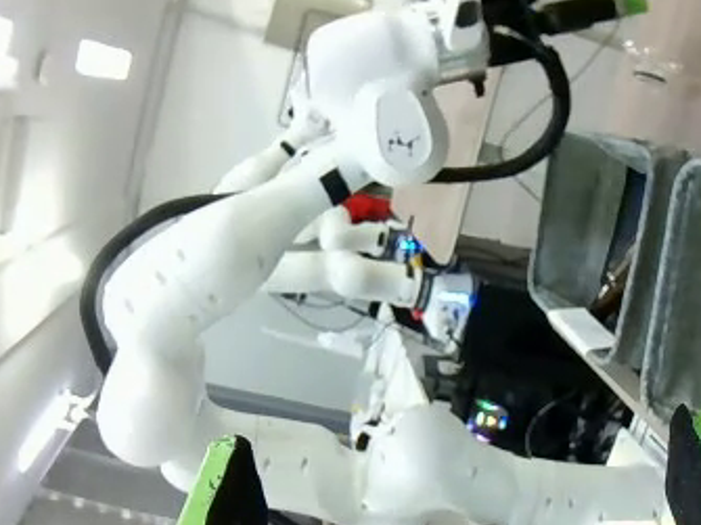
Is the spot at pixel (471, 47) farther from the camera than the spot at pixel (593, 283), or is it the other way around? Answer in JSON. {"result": "spot at pixel (593, 283)"}
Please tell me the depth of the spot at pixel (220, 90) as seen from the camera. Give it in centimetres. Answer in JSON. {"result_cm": 638}
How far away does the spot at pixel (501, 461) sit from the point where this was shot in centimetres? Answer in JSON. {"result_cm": 91}
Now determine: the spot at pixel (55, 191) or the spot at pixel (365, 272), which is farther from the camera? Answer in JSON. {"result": "spot at pixel (55, 191)"}
